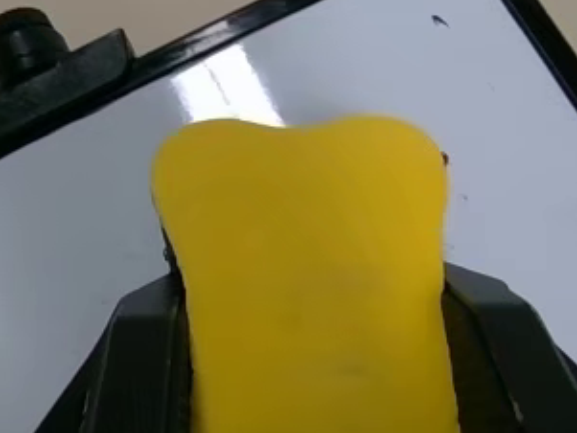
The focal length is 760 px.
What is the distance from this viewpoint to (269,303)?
9.0cm

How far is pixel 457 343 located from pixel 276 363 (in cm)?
2.1

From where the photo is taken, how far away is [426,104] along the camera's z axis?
121mm

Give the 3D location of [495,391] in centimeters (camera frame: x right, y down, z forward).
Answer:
(2.0, 1.7, 7.6)

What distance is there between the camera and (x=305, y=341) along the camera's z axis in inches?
3.47

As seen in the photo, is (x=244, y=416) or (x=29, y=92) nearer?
(x=244, y=416)

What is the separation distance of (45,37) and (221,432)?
0.236ft

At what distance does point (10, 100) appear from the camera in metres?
0.117

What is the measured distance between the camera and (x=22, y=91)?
117 millimetres

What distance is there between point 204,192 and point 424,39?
0.164 feet

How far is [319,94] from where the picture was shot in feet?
0.399

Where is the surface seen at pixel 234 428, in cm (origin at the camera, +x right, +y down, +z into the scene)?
(-0.6, 2.3, 8.3)

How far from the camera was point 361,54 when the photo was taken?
0.123 m

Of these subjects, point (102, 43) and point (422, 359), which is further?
point (102, 43)

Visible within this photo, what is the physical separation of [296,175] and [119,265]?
0.114 ft

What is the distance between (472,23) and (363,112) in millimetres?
24

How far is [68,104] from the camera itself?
0.389ft

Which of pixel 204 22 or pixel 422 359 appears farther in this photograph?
pixel 204 22

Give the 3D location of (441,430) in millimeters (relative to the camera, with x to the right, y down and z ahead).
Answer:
(17, 24, 85)

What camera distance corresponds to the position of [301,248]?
9.3 cm

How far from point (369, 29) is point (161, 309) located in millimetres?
62
